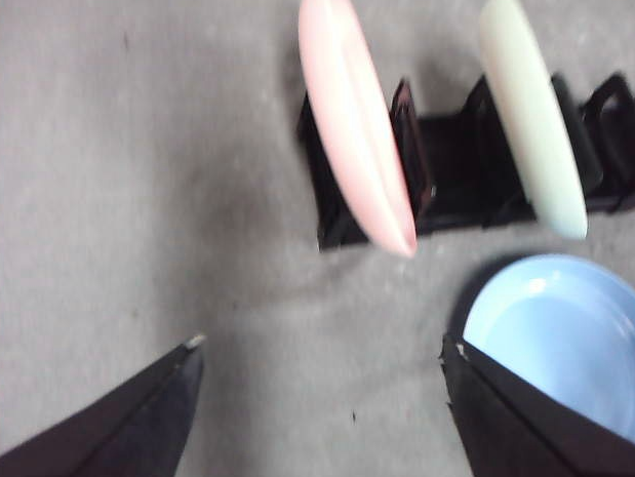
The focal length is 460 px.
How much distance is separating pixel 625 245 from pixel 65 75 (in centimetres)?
54.2

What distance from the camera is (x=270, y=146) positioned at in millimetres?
421

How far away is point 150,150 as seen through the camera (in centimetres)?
39.9

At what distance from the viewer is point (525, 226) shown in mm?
440

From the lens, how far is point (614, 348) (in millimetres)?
404

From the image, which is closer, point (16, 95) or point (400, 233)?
point (400, 233)

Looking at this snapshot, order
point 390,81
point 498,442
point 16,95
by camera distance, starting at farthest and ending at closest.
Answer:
point 390,81 → point 16,95 → point 498,442

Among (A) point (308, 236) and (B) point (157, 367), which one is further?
(A) point (308, 236)

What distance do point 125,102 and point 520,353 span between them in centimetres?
40.0

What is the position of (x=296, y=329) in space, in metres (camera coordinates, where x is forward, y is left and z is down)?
(0.367, 0.016, 0.072)

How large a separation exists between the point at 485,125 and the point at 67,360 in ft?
1.31

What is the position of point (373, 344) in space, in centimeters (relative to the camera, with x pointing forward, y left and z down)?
(37.4, -4.5, 8.5)

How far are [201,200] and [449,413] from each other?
0.865ft

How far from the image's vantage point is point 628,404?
390 mm

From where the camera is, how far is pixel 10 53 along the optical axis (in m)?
0.41

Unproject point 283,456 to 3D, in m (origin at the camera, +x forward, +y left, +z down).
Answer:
(0.334, 0.024, 0.156)

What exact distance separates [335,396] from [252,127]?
0.24 meters

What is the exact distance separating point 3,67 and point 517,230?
479 millimetres

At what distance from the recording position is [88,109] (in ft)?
1.32

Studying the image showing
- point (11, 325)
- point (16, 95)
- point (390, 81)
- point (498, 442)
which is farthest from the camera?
point (390, 81)

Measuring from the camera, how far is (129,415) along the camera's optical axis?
0.09 metres

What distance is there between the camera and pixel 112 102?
40.9cm

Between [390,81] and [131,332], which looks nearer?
[131,332]
